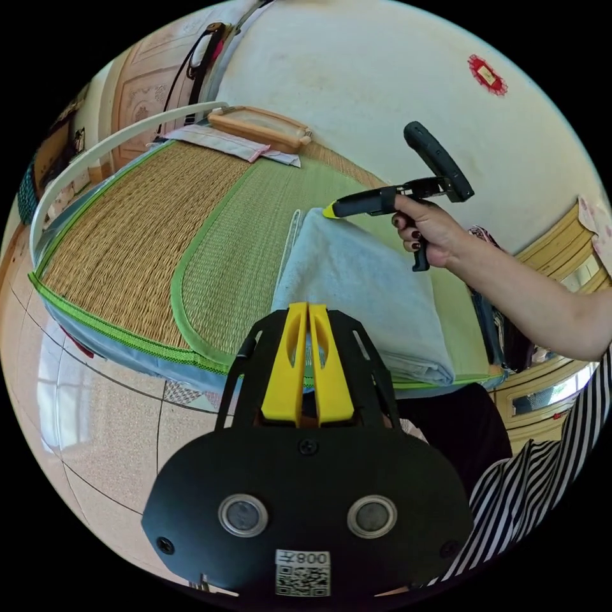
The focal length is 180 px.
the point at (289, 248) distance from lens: 376mm
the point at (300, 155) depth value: 667mm
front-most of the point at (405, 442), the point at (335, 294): The point at (405, 442)
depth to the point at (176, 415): 676mm
